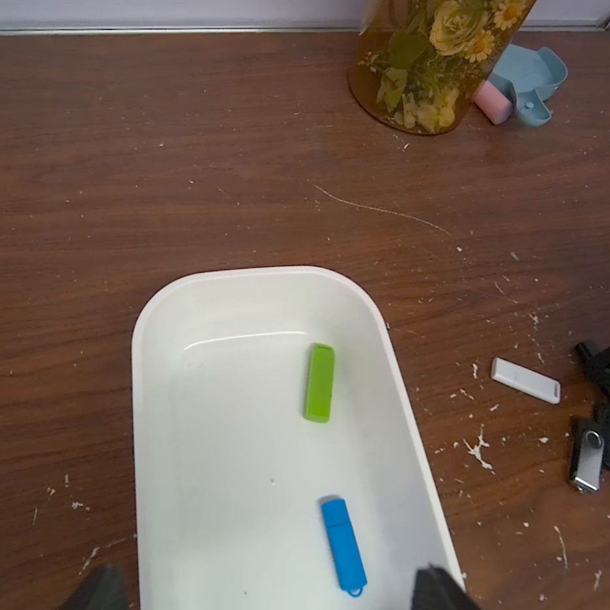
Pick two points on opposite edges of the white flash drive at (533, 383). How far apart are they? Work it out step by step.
Real size: about 6.0 cm
Opposite edges: (492, 367), (560, 394)
Size in pixels = sqrt((560 - 492)^2 + (394 - 367)^2) = 73 px
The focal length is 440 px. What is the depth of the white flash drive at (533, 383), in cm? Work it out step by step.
Depth = focal length * real size / size in pixels = 440 * 6.0 / 73 = 36.2 cm
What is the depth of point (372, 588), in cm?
28.2
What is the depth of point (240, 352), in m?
0.34
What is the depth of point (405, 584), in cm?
27.4
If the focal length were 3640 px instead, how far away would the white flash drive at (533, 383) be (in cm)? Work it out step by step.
Depth = focal length * real size / size in pixels = 3640 * 6.0 / 73 = 299.2 cm
